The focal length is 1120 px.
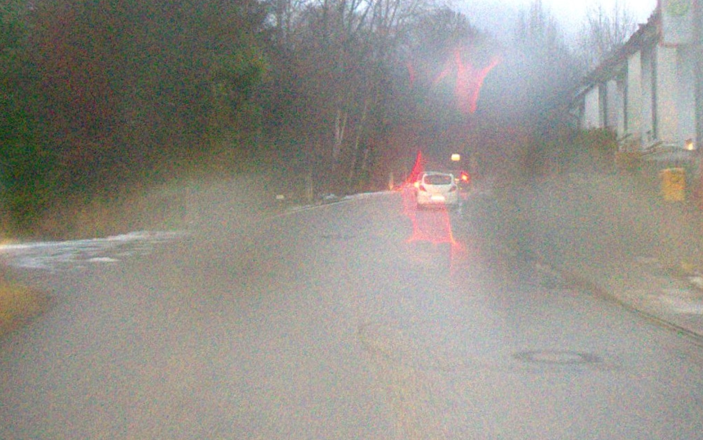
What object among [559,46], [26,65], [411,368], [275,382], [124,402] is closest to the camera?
[124,402]

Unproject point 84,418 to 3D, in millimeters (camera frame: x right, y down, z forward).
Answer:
(-1624, 1145, 6876)

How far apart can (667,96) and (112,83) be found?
1511 centimetres

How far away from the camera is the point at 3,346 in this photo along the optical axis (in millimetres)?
9564

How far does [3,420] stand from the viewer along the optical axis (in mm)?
6865

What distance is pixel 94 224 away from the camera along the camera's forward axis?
26.2 metres

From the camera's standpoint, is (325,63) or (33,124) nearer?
(33,124)

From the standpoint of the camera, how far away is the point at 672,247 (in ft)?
56.2

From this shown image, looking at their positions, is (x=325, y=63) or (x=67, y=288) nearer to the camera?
(x=67, y=288)

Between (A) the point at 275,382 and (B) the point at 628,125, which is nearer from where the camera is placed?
(A) the point at 275,382

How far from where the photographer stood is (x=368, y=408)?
290 inches

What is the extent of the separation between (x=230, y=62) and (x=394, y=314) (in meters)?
22.8

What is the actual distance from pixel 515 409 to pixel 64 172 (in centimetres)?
2002

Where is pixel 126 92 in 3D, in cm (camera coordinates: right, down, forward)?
(-537, -290, 2673)

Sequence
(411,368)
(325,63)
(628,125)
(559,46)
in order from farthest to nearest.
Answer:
(559,46)
(325,63)
(628,125)
(411,368)

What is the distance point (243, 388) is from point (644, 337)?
15.2ft

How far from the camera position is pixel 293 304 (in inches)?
525

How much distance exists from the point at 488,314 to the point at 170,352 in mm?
4189

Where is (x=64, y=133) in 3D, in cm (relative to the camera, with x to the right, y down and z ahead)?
(-664, -189, 2583)

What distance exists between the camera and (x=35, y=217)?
26099 millimetres

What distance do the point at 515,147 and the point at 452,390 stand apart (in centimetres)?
2439

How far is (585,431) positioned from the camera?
691 centimetres

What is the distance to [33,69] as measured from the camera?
25.7m
